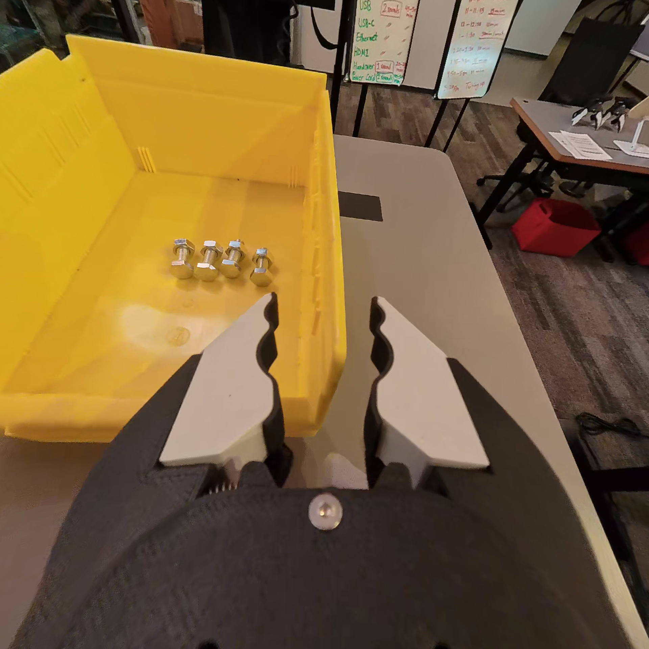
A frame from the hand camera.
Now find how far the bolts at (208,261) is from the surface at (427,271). 20.9 cm
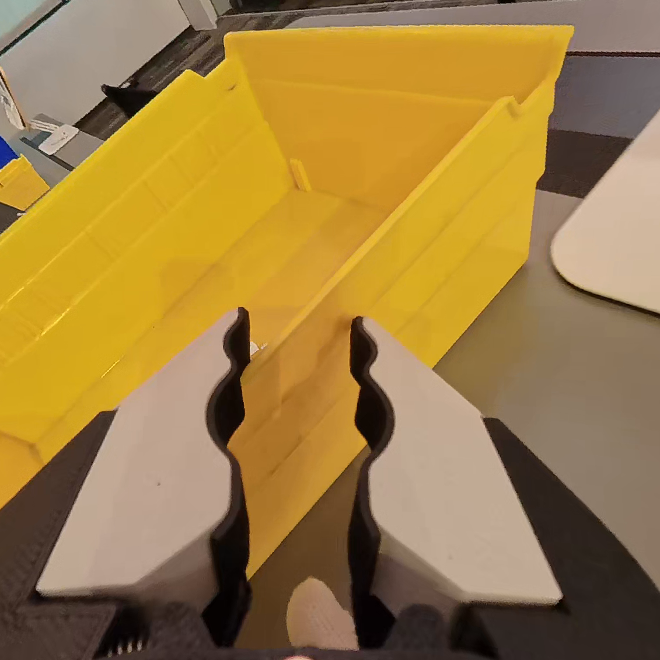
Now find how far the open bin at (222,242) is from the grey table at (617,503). 27.8 cm
